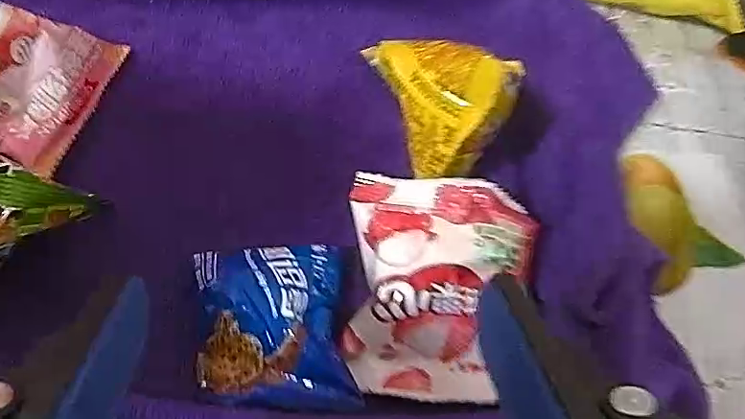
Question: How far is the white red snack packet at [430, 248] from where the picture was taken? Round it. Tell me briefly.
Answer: It's 0.18 m away.

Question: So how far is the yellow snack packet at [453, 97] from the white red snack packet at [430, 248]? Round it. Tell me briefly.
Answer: Close to 0.05 m.

